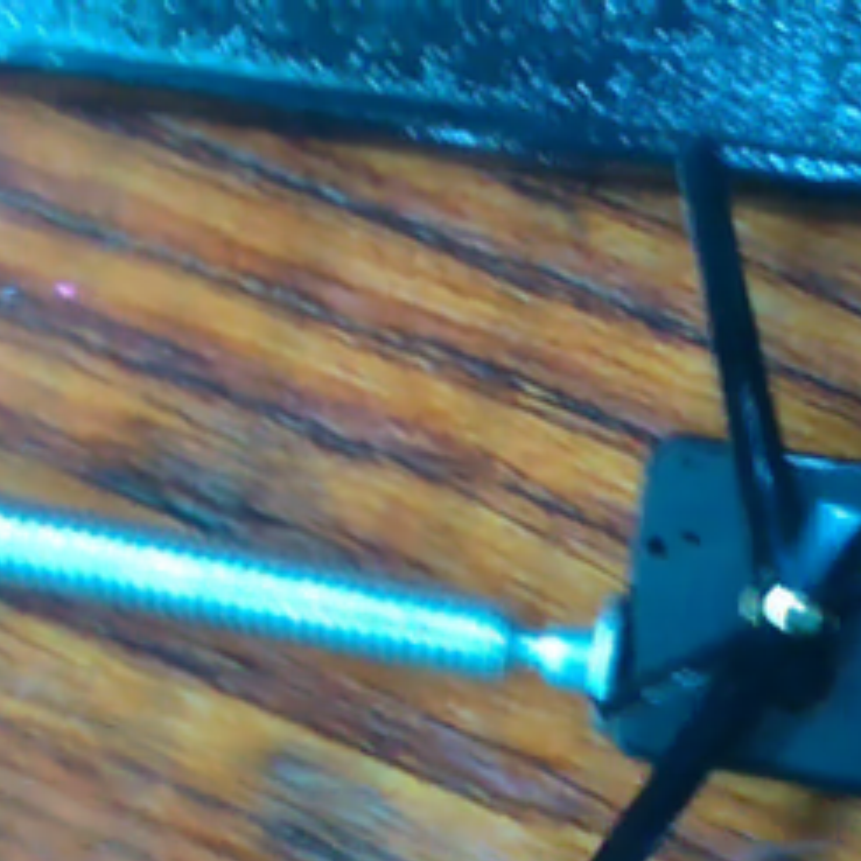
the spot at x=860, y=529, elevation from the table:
2.4 cm
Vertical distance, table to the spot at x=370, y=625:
1.9 cm
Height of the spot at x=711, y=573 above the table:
2.3 cm
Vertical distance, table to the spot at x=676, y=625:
2.3 cm
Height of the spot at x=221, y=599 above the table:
1.8 cm
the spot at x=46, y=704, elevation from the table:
0.0 cm
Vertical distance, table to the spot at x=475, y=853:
0.0 cm
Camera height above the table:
27.8 cm
